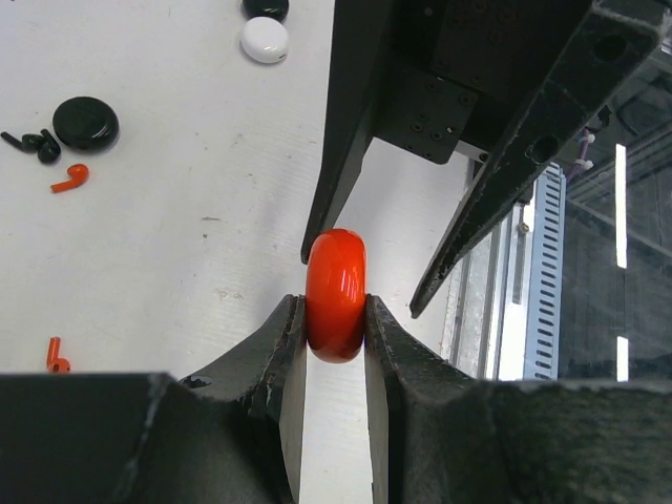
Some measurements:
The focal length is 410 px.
the spot at x=290, y=170/the spot at x=49, y=260 farther from lens: spot at x=290, y=170
the spot at x=457, y=300 depth value (cm): 40
the spot at x=213, y=207 z-depth (cm): 36
depth order the spot at x=275, y=417 vs the spot at x=286, y=204 - farther: spot at x=286, y=204
the spot at x=47, y=126 depth (from camera) (cm): 35
